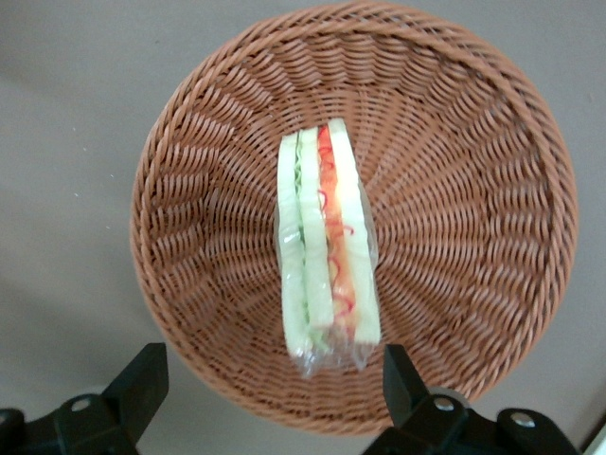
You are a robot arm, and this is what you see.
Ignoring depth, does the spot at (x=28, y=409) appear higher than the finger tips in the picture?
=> no
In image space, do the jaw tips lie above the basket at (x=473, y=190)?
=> no
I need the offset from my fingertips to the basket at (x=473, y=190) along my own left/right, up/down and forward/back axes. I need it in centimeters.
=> right: 13.7 centimeters, then up: 6.5 centimeters, then forward: 11.8 centimeters
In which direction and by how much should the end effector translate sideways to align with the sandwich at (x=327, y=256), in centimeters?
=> right: 2.4 centimeters
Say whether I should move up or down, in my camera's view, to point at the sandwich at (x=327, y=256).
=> up
